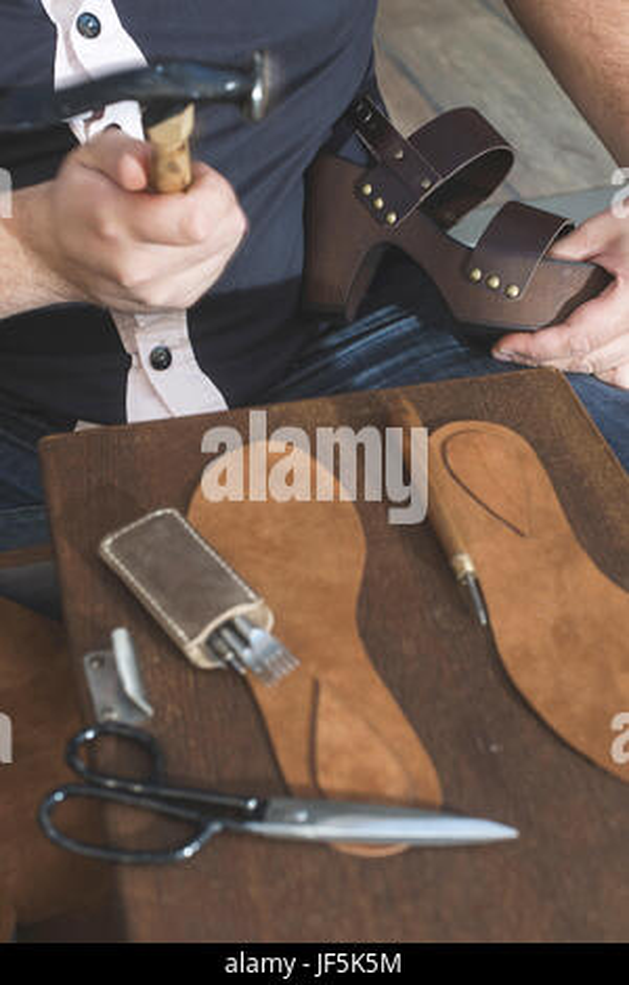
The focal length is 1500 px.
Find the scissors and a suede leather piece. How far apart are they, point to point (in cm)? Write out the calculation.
Scissors: at (246, 810), depth ≈ 72.0 cm
Suede leather piece: at (328, 648), depth ≈ 78.7 cm
Offset in the image plane ≈ 8.1 cm
Depth offset = 78.7 - 72.0 = 6.7 cm
Distance = √(offset in the image plane² + depth offset²) = √(8.1² + 6.7²) = 10.5 cm
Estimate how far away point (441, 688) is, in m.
0.777
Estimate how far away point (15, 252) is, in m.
0.940
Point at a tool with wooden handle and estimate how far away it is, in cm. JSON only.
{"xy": [441, 512], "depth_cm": 83.4}
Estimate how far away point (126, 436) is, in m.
0.880
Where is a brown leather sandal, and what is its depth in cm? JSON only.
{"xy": [424, 223], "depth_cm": 103.8}
